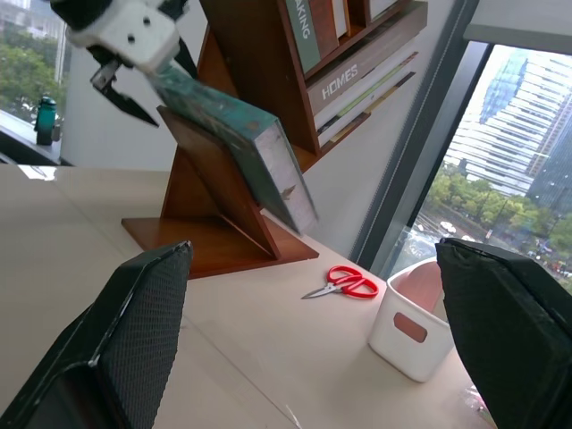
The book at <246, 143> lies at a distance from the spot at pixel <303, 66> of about 14.3 cm.
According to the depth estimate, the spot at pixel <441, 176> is 102.6 cm from the camera.
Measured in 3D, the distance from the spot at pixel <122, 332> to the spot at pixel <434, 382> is 45.2 cm.
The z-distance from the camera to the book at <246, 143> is 34.9 cm.
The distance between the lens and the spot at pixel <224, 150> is 40.7 cm.
